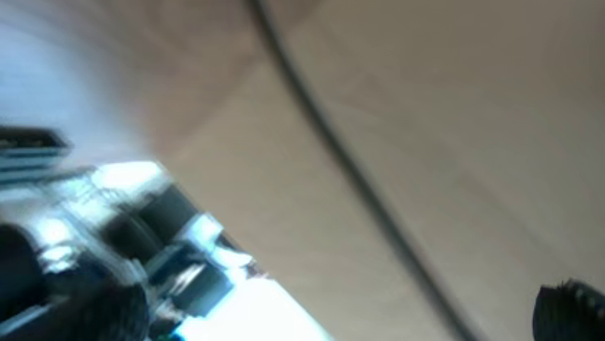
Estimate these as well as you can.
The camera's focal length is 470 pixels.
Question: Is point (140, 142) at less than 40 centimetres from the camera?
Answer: no

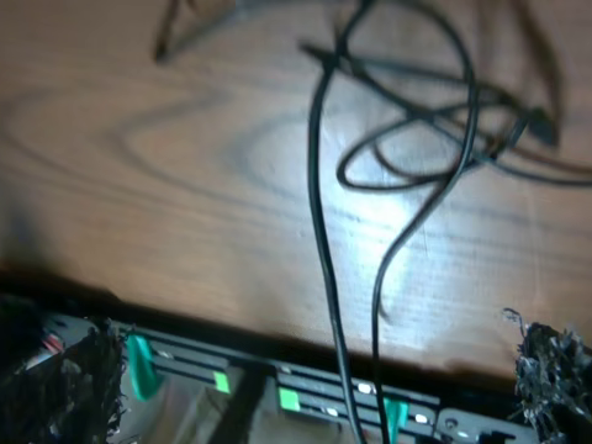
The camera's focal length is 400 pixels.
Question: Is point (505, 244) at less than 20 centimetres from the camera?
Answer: no

